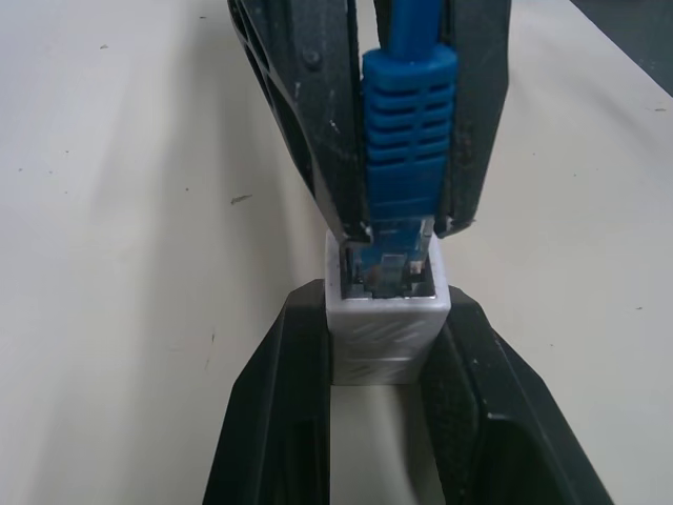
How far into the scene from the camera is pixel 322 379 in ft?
0.203

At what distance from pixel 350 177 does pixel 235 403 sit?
3.8 centimetres

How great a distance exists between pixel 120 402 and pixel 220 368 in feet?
0.076

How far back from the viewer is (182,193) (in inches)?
5.32

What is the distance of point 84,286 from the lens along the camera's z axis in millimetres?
112

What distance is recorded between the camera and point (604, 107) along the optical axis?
0.165 metres

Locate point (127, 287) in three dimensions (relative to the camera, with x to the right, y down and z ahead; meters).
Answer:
(-0.057, 0.009, 0.112)

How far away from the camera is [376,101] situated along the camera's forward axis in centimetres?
5.3

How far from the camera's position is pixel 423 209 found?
60 mm

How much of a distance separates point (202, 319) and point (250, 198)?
4.5 centimetres

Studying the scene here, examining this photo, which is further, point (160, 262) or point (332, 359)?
point (160, 262)

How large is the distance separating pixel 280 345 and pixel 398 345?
0.073 ft

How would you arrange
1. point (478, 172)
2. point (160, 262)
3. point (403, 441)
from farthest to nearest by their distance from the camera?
point (160, 262) → point (403, 441) → point (478, 172)

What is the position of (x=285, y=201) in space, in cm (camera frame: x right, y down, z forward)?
(-1.6, -1.7, 13.2)

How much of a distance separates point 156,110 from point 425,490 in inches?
6.34

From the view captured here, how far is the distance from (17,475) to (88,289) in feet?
0.147

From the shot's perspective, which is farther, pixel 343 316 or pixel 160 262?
pixel 160 262

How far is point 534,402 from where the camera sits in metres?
0.061

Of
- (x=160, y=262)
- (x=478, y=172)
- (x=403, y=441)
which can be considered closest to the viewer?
(x=478, y=172)

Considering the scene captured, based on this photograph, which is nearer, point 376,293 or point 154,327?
point 376,293

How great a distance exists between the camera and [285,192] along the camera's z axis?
0.134 metres

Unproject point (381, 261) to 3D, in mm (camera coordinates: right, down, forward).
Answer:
(7, 1, 67)

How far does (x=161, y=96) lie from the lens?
0.172 metres
